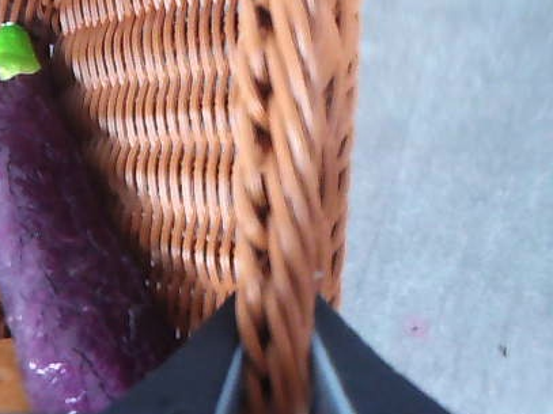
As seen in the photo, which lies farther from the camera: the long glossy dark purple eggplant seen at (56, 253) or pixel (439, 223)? pixel (439, 223)
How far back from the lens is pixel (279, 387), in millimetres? 103 millimetres
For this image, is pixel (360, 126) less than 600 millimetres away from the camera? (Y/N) Y
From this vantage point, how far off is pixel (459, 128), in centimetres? 27.6 centimetres
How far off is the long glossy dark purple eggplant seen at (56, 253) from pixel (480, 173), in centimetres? 18.0 centimetres
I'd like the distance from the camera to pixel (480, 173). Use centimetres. 27.1 centimetres
